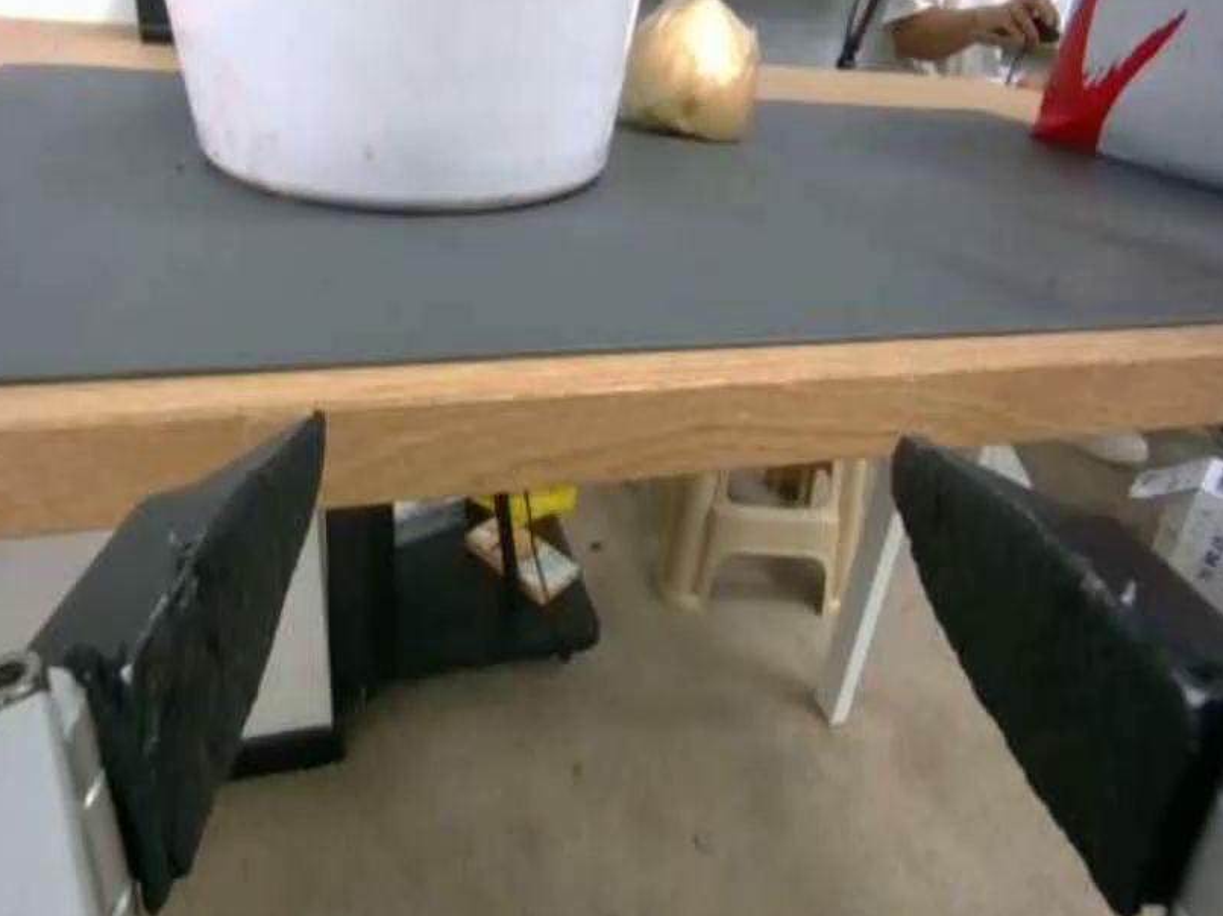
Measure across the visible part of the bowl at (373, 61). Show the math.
Actual size ≈ 18.8 cm
Opposite edges: (179, 61), (627, 61)
Apparent size = 627 - 179 = 448 px
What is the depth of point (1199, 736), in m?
0.07
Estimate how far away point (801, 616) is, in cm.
145.0
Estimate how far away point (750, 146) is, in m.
0.46
